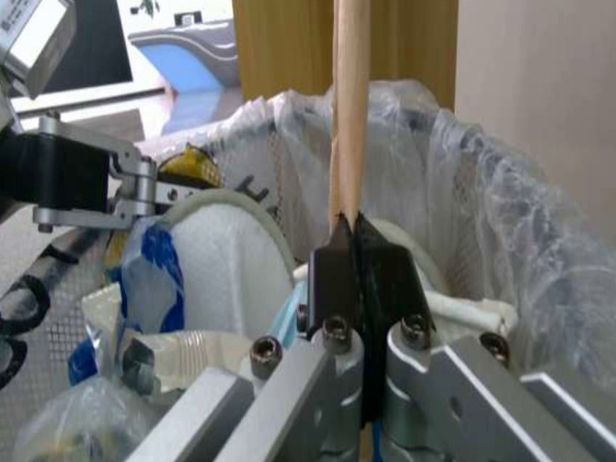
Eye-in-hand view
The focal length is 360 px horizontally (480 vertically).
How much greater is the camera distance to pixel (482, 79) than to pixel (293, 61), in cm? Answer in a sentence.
Subtracting the depth of pixel (293, 61) from that of pixel (482, 79) gives 44.6 cm.
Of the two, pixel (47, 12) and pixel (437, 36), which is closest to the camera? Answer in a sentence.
When pixel (47, 12) and pixel (437, 36) are compared by distance to the camera, the closer is pixel (47, 12).
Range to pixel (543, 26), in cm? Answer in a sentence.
The distance between the camera and pixel (543, 26) comes out to 65.6 cm.
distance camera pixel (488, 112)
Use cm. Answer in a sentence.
As far as I can tell, pixel (488, 112) is 76.5 cm from the camera.
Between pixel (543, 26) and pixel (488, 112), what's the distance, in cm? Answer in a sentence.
In the real scene, pixel (543, 26) and pixel (488, 112) are separated by 15.5 cm, point to point.
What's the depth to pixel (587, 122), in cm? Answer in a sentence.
As far as I can tell, pixel (587, 122) is 63.9 cm from the camera.
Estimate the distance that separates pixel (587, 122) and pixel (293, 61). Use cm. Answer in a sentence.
The estimated distance from pixel (293, 61) to pixel (587, 122) is 63.1 cm.
